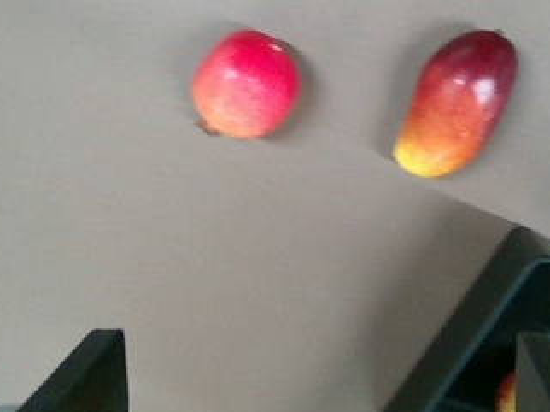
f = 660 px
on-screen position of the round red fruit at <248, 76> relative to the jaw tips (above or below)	Above
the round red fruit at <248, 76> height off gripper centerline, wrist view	Up: 0.064 m
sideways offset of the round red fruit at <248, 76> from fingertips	Left: 0.070 m
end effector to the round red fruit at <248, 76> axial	0.306 m
